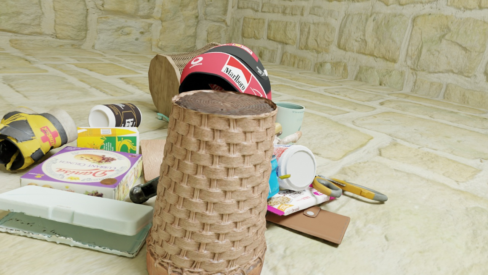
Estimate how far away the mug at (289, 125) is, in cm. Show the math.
Opposite edges: (288, 102), (288, 143)
True size: about 11.3 cm
Size in pixels = 143 - 102 = 41 px
Focal length: about 350 px
Depth = focal length * true size / size in pixels = 350 * 11.3 / 41 = 96.5 cm
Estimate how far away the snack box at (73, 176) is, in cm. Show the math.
Opposite edges: (26, 172), (132, 187)
True size: about 17.9 cm
Size in pixels = sqrt((132 - 26)^2 + (187 - 172)^2) = 107 px
Depth = focal length * true size / size in pixels = 350 * 17.9 / 107 = 58.6 cm
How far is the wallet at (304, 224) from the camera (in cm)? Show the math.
Opposite edges: (268, 213), (342, 238)
True size: about 12.8 cm
Size in pixels = sqrt((342 - 268)^2 + (238 - 213)^2) = 78 px
Depth = focal length * true size / size in pixels = 350 * 12.8 / 78 = 57.4 cm
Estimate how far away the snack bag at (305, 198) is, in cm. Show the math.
Opposite edges: (267, 210), (334, 198)
True size: about 12.0 cm
Size in pixels = sqrt((334 - 267)^2 + (210 - 198)^2) = 68 px
Depth = focal length * true size / size in pixels = 350 * 12.0 / 68 = 61.8 cm
